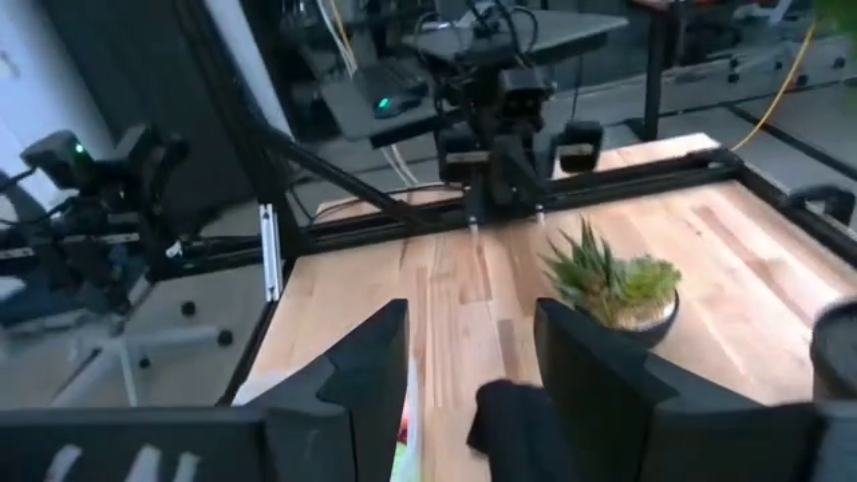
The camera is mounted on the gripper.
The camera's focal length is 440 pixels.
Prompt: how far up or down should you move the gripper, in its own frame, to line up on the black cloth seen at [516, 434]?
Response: Down by 23.8 cm.

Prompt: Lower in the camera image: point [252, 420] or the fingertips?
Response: Point [252, 420].

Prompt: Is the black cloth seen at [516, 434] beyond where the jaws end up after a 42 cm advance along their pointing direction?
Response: No.

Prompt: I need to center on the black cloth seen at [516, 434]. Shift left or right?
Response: right

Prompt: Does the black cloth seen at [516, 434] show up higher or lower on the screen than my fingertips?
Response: Lower.

